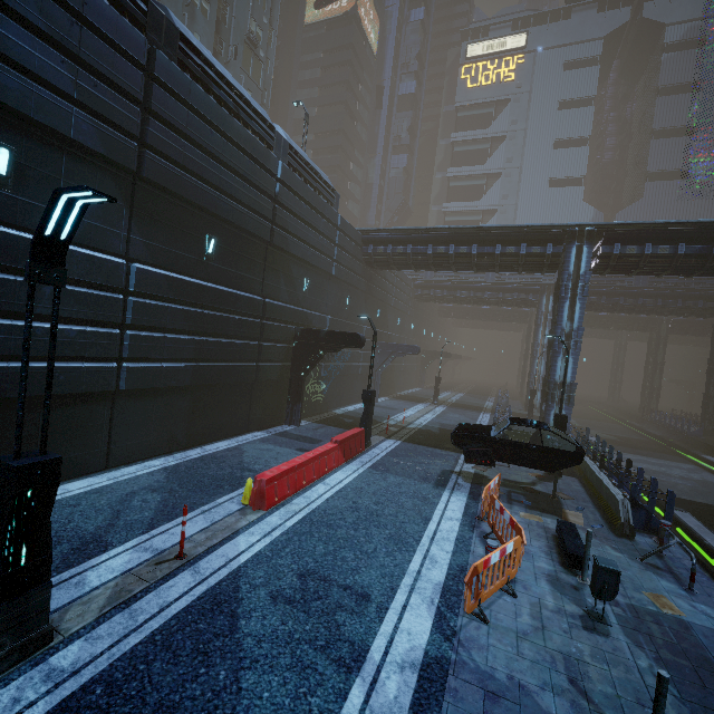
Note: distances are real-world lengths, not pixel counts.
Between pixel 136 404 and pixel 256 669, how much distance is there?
855 centimetres

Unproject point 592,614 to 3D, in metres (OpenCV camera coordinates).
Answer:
(4.21, 4.59, 6.37)

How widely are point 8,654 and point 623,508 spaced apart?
42.3 feet

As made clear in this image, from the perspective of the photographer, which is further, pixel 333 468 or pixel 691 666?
pixel 333 468

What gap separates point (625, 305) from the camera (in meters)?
31.2

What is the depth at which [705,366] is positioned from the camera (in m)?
57.1

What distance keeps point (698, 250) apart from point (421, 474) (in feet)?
58.6

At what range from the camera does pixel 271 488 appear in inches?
355

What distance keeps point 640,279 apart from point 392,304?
20957 millimetres

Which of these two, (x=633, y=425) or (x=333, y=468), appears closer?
(x=333, y=468)

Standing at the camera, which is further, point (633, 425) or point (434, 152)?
point (434, 152)

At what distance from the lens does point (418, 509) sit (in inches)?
391

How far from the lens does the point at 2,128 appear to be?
734cm

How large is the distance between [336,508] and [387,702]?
5.14m

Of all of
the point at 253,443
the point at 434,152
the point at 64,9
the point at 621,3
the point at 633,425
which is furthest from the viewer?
the point at 434,152

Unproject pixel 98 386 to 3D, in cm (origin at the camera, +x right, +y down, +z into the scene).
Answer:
(-685, 78, 947)

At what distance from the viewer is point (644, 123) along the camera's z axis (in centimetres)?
5597

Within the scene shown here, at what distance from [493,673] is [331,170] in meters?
57.1

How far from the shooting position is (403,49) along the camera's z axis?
5953cm

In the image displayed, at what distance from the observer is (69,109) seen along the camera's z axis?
8.18 meters

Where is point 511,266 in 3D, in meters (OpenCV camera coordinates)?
(9.38, -5.52, 21.67)

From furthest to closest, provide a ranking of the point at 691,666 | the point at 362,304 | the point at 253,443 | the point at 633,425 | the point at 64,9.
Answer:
1. the point at 633,425
2. the point at 362,304
3. the point at 253,443
4. the point at 64,9
5. the point at 691,666

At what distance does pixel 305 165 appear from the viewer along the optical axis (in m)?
17.9
